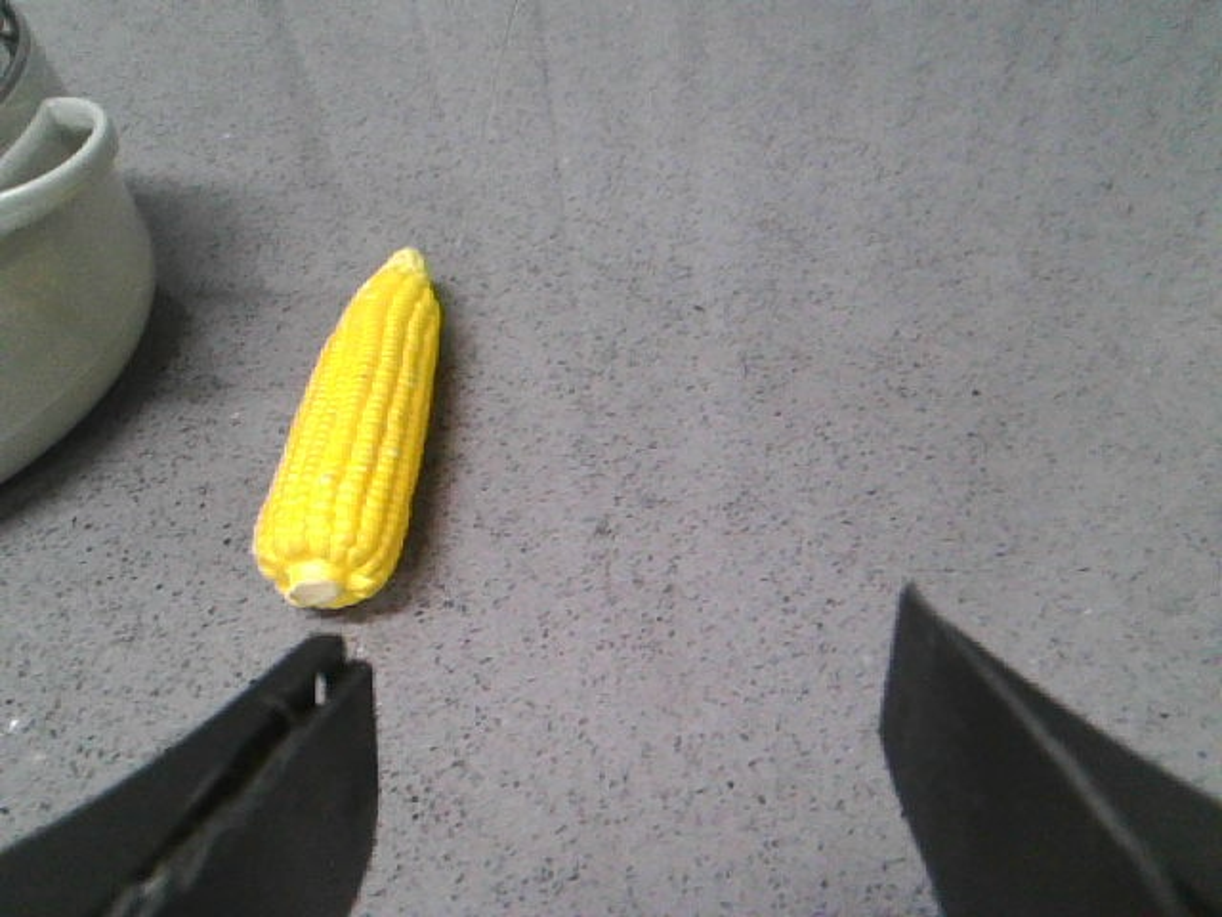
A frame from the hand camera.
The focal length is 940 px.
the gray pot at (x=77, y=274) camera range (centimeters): 36.6
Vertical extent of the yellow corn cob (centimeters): 4.9
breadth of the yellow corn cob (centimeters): 4.8
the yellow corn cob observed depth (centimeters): 31.1
